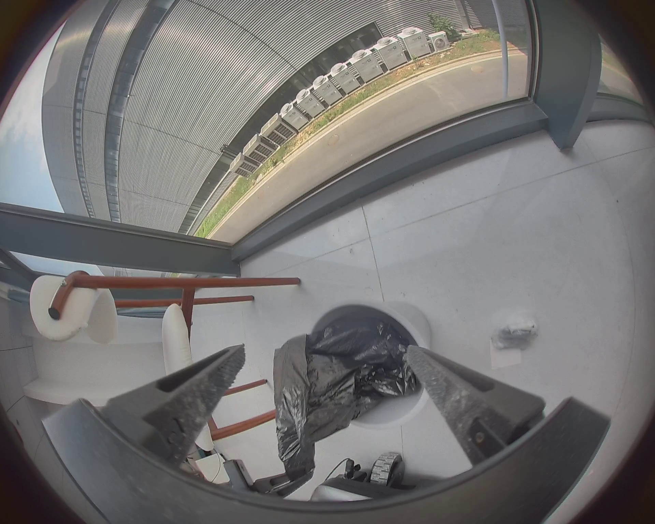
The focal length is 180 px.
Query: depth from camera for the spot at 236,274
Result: Depth: 94.3 centimetres.
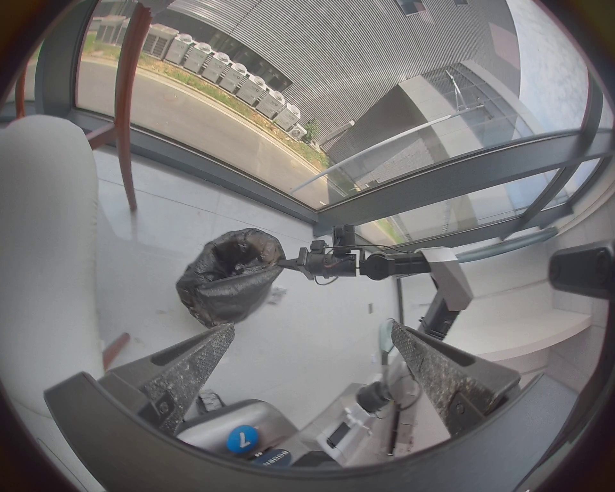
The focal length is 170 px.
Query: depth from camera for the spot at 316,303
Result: Depth: 101.4 centimetres.
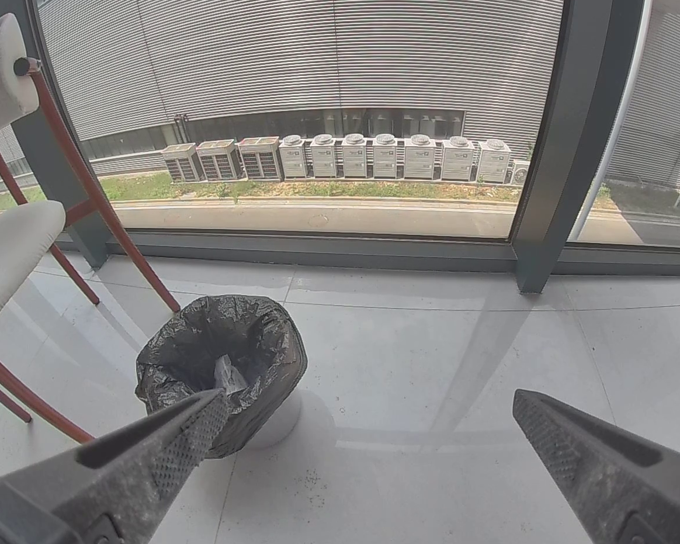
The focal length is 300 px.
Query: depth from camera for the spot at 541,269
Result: Depth: 67.5 centimetres.
